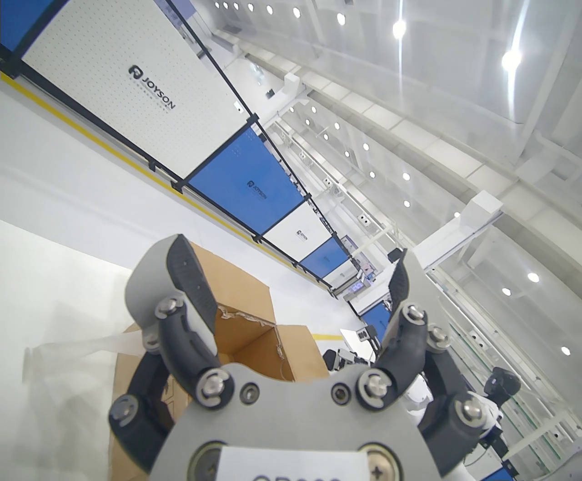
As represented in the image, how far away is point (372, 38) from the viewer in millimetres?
5348

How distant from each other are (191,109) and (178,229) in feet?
3.684

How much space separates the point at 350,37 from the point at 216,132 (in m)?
6.235

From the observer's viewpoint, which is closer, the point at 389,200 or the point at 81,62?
the point at 81,62

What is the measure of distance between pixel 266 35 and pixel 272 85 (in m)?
1.722

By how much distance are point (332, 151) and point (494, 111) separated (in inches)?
190.75

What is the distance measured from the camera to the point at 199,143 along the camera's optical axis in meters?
2.202

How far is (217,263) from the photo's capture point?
0.500m

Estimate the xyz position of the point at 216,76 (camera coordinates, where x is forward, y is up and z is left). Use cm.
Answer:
(188.9, 147.2, 72.3)

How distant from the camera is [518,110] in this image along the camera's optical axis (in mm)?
4128

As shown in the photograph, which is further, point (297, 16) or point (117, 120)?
point (297, 16)

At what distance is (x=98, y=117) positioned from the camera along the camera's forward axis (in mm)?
1674

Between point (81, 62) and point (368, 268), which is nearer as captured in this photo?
point (81, 62)

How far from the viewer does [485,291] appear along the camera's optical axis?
681.0 cm

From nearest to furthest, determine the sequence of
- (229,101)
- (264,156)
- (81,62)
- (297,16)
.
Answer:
(81,62) → (229,101) → (264,156) → (297,16)

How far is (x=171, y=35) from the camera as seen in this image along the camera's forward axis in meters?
1.552

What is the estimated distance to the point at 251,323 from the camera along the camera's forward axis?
537 millimetres

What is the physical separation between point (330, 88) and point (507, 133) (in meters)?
5.390

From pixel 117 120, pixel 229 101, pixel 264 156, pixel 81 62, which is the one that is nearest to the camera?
pixel 81 62

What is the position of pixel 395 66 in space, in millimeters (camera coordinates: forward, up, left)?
(5459, 4564, -2597)

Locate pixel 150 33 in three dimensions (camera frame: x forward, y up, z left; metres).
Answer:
(1.485, 1.545, 1.096)

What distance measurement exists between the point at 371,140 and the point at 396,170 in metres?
1.331

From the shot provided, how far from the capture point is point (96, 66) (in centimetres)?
145.7
